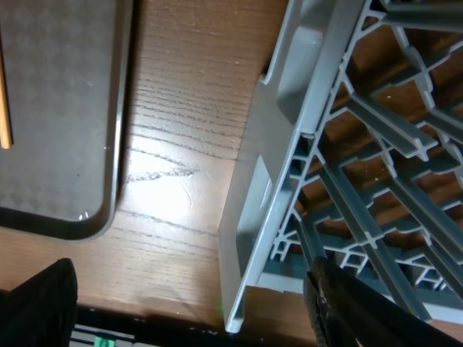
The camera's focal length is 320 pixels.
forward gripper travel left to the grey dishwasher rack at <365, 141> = 0.15 m
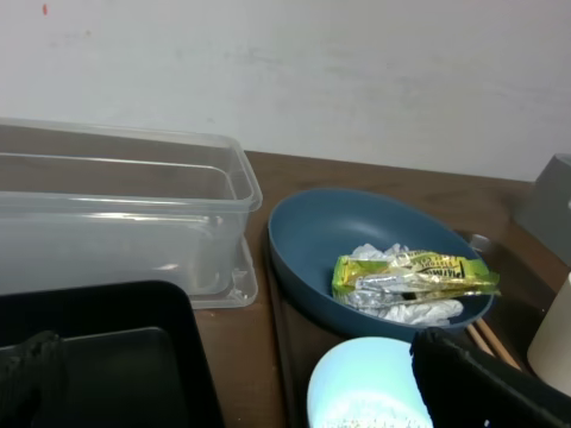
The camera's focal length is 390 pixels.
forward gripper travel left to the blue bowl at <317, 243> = 0.28 m
